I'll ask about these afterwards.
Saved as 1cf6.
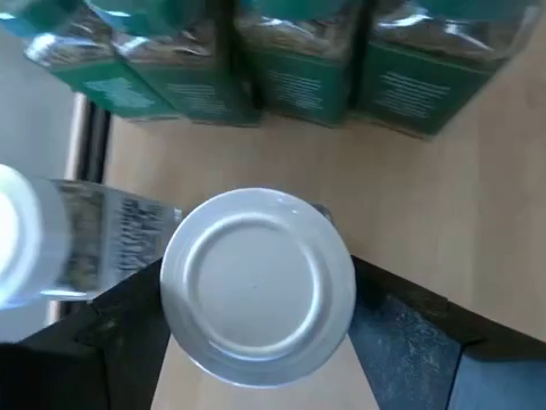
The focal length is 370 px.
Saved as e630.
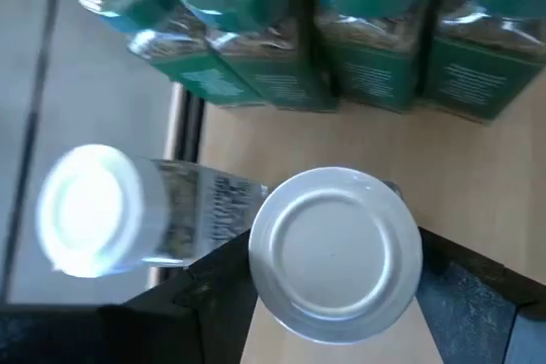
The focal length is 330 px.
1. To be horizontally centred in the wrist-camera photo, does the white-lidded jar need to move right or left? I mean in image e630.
right
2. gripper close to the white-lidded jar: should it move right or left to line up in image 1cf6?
left
